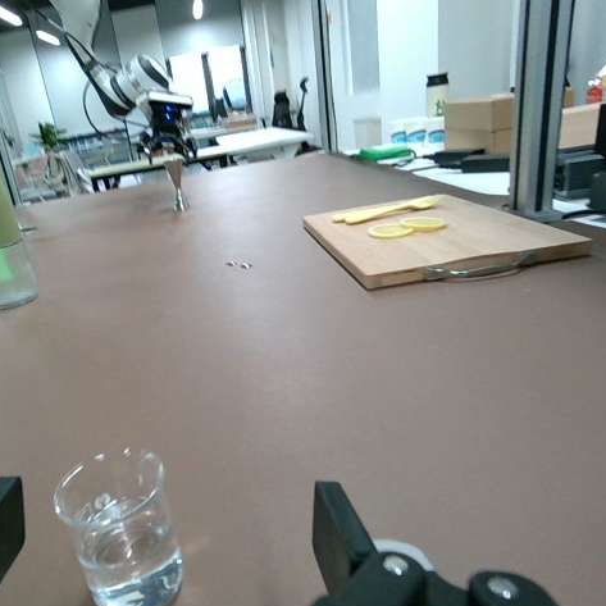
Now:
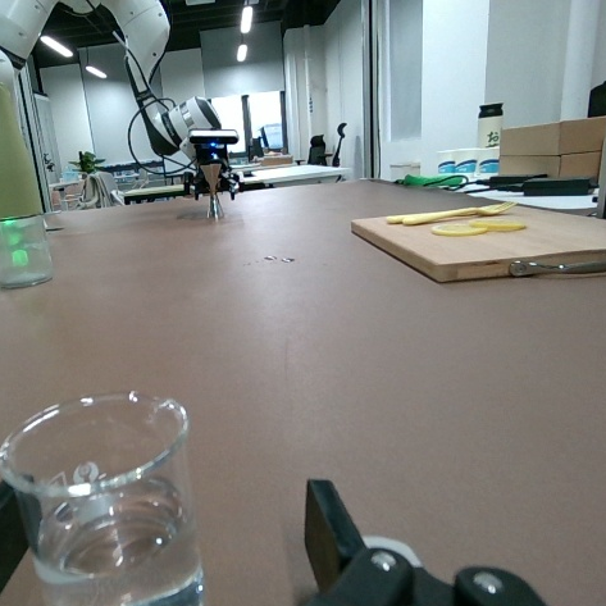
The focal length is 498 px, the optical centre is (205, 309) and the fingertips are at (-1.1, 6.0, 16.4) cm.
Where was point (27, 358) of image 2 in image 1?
[33, 387]
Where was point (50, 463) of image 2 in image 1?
[80, 500]
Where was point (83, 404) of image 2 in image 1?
[97, 460]
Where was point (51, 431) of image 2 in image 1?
[78, 480]
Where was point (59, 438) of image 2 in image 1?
[84, 483]
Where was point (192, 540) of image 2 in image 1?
[173, 536]
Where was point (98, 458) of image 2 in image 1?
[109, 490]
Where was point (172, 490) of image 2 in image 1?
[158, 506]
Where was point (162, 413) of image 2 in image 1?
[146, 462]
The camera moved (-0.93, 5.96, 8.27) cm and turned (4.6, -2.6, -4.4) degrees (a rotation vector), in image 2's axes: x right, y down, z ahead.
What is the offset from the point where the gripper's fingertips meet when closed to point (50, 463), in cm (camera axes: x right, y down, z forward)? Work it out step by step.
In image 1: (80, 500)
Lens distortion: small
Corrected for the turn = (80, 500) rotated by (-4.6, 2.6, 4.4) degrees = (84, 535)
Parallax in y = 535 - 463 = 72 px
Pixels from centre = 535 - 309 = 226 px
Depth = (focal length * move down - pixels from centre * move ahead) / parallax = (498 * 5.96 - 226 * 8.27) / 72 = (2968.08 - 1869.02) / 72 = 1099.06 / 72 = 15.3 cm
Right of the camera = (x - centre x) * depth / focal length = (50 - 205) * 15.3 / 498 = -4.8 cm
Down from the camera = (y - centre y) * depth / focal length = (463 - 309) * 15.3 / 498 = 4.7 cm
Offset = (right, down, depth) - fingertips = (-4.8, 4.7, 15.3) - (-1.1, 6.0, 16.4) = (-3.7, -1.3, -1.1) cm
Between the fingers? maybe
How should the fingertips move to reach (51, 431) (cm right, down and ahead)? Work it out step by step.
In image 1: (78, 480)
Lens distortion: small
Corrected for the turn = (78, 480) rotated by (-4.6, 2.6, 4.4) degrees = (84, 514)
Parallax in y = 514 - 431 = 83 px
Pixels from centre = 514 - 309 = 205 px
Depth = (focal length * move down - pixels from centre * move ahead) / parallax = (498 * 5.96 - 205 * 8.27) / 83 = (2968.08 - 1695.35) / 83 = 1272.73 / 83 = 15.3 cm
Right of the camera = (x - centre x) * depth / focal length = (51 - 205) * 15.3 / 498 = -4.7 cm
Down from the camera = (y - centre y) * depth / focal length = (431 - 309) * 15.3 / 498 = 3.7 cm
Offset = (right, down, depth) - fingertips = (-4.7, 3.7, 15.3) - (-1.1, 6.0, 16.4) = (-3.6, -2.3, -1.1) cm
Between the fingers? no
